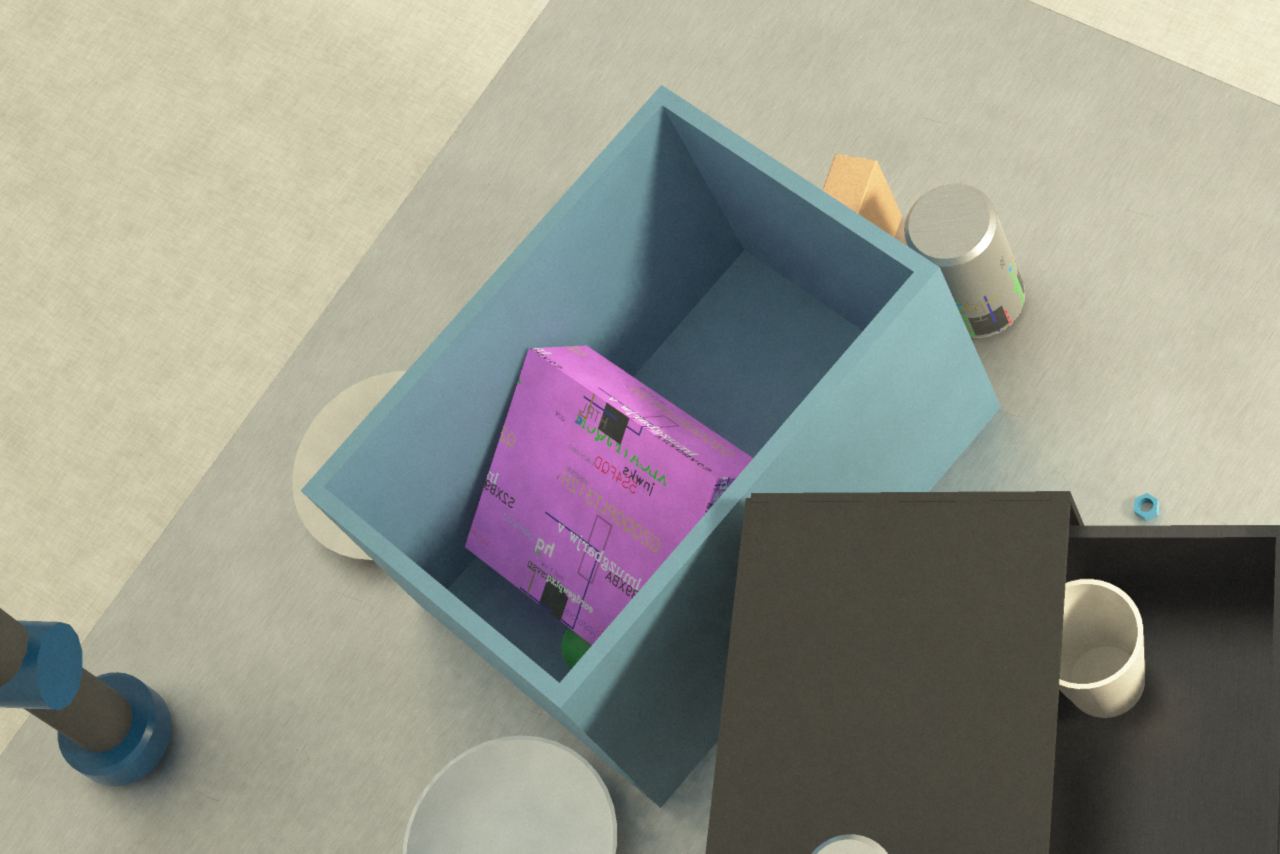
Looking at this photo, is the can at pixel 968,255 farther from the camera than pixel 1029,724? Reply YES or NO.
Answer: YES
For this image, is the nut at pixel 1143,500 less than 4 m away from the camera? Reply YES or NO.
Answer: YES
Estimate the distance between the camera and the box at pixel 593,486. Answer in a sentence.
Answer: As far as I can tell, the box at pixel 593,486 is 1.91 m from the camera.
